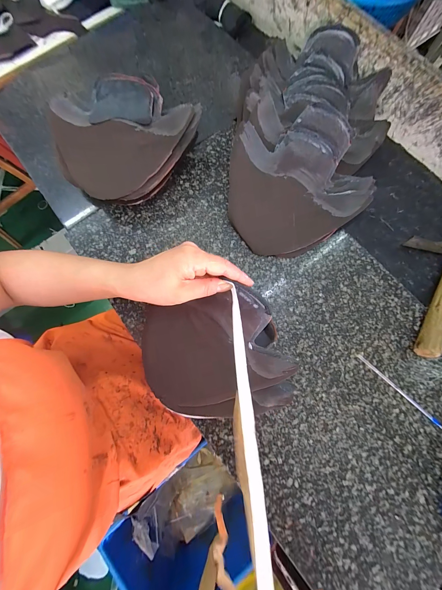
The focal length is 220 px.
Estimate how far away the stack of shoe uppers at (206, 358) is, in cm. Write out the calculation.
Opposite edges: (142, 363), (296, 363)
Physical size ~ 19.4 cm
Apparent size = 296 - 142 = 154 px
Depth = focal length * physical size / apparent size = 220 * 19.4 / 154 = 27.7 cm
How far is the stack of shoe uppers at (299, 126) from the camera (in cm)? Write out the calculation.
Opposite edges: (329, 24), (290, 256)
Physical size ~ 37.4 cm
Apparent size = sqrt((329 - 290)**2 + (256 - 24)**2) = 235 px
Depth = focal length * physical size / apparent size = 220 * 37.4 / 235 = 35.0 cm
